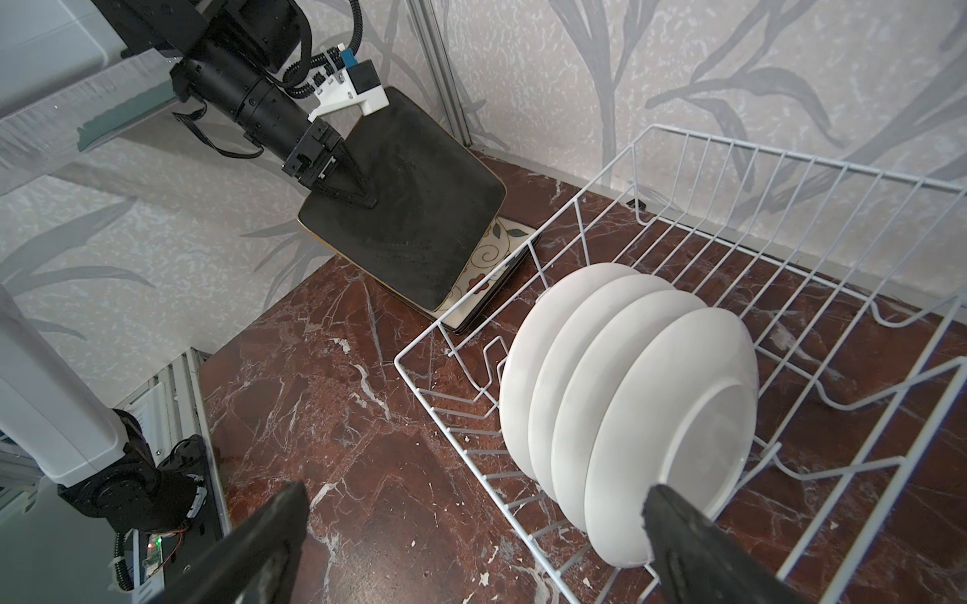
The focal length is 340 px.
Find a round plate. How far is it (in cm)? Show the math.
Pixel: (629, 332)
Endpoints: (556, 495), (665, 291)
Size in pixels = √((665 − 556)² + (495 − 291)²) = 231 px
Actual size ≈ 16.0 cm
Distance from the camera = focal length × actual size ÷ size in pixels = 340 × 16.0 ÷ 231 = 23.5 cm
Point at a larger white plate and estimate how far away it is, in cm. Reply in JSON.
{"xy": [562, 298], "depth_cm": 26.0}
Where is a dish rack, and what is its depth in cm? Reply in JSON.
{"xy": [814, 244], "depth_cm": 41.7}
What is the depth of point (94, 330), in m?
0.576
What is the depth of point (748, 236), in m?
0.458
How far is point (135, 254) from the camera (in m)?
0.567
